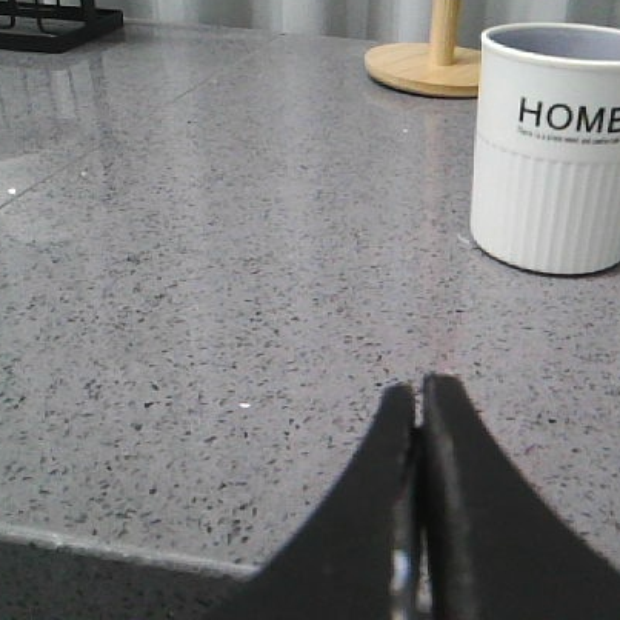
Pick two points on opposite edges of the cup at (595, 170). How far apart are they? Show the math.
Physical size ≈ 11.6 cm
Edges: (588, 272), (607, 28)
Size in pixels = √((607 − 588)² + (272 − 28)²) = 245 px
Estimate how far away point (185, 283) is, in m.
0.309
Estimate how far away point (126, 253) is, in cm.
32.9
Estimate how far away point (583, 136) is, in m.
0.304
